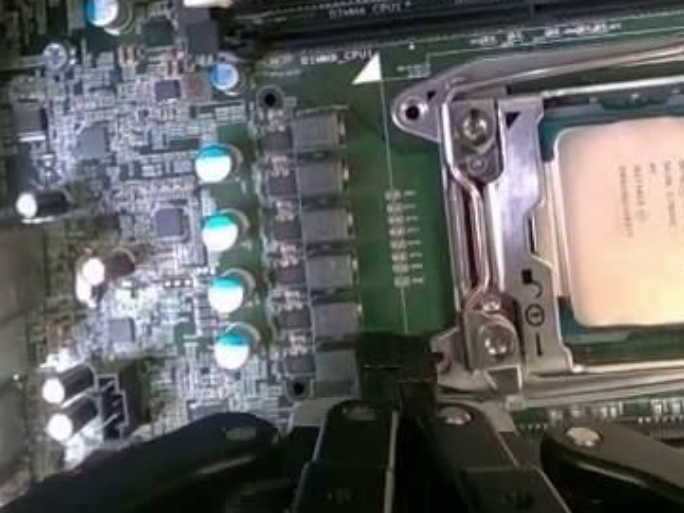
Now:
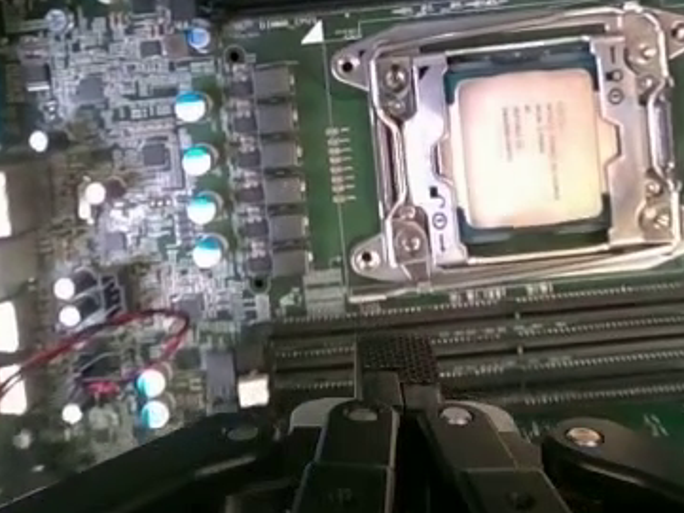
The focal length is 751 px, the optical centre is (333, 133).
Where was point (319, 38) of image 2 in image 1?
[376, 77]
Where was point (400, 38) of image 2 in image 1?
[481, 75]
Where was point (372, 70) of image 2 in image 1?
[444, 117]
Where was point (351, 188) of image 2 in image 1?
[418, 268]
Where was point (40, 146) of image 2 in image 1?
[28, 211]
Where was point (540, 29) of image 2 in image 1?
[667, 62]
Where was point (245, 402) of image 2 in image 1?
out of view
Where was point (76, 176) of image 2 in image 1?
[76, 248]
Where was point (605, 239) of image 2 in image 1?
out of view
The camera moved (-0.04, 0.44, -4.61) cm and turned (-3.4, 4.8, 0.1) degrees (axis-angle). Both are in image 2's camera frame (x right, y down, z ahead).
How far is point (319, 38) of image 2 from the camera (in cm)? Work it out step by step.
In image 1: (376, 77)
Lens distortion: small
With the camera's turn undone = (376, 77) rotated by (3.4, -4.8, -0.1) degrees = (313, 32)
Shift in x = 313 - 319 = -6 px, too small to triangulate
Depth by eye ≈ 21.3 cm
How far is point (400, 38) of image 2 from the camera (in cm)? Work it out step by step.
In image 1: (481, 75)
Lens distortion: small
With the camera's turn undone = (481, 75) rotated by (3.4, -4.8, -0.1) degrees = (417, 31)
Shift in x = 417 - 400 = 17 px
Pixels from centre = 417 - 333 = 84 px
Depth = (focal length × move right - pixels from centre × move ahead) / shift = (751 × (-0.04) - 84 × (-4.61)) / 17 = (-30.04 - (-387.24)) / 17 = 357.2 / 17 = 21.0 cm
